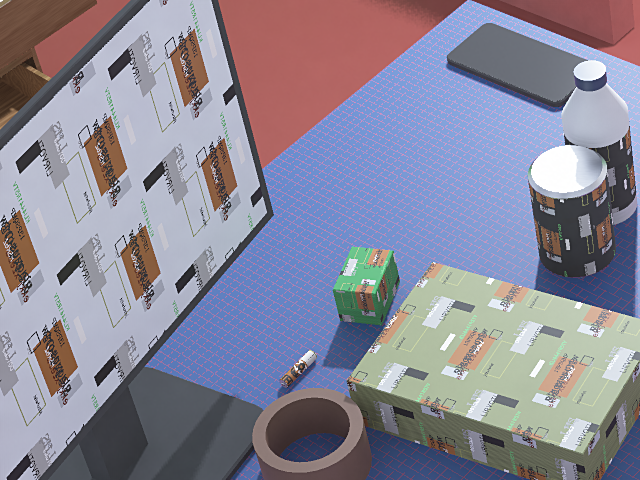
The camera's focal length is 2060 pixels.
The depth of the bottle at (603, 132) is 1.94 meters.
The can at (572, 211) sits 1.91 meters from the camera.
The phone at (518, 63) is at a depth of 2.21 meters.
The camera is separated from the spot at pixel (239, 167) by 1.89 meters.
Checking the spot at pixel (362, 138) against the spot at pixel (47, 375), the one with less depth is the spot at pixel (47, 375).
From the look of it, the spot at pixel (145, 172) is 1.77 meters from the camera.
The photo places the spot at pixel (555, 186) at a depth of 1.90 meters.
